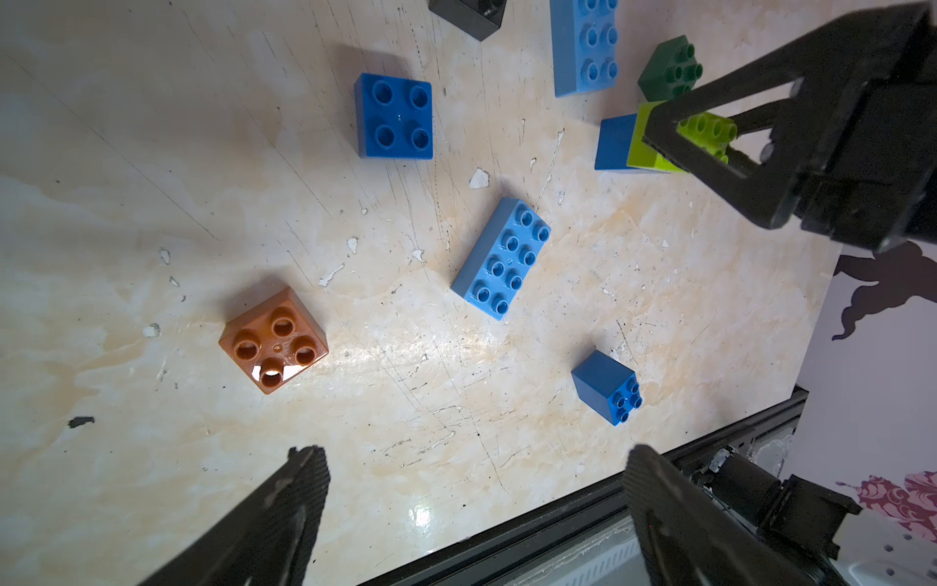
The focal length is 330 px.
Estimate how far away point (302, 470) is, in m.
0.08
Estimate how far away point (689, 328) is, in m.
0.35
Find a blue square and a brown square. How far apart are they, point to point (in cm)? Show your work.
Blue square: at (395, 116), depth ≈ 14.5 cm
Brown square: at (274, 343), depth ≈ 14.4 cm
Gap in the image plane ≈ 10.8 cm
Depth gap = 14.5 - 14.4 = 0.1 cm
Total distance = sqrt(gap in the image plane^2 + depth gap^2) = sqrt(10.8^2 + 0.1^2) = 10.8 cm
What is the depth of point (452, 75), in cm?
17.2
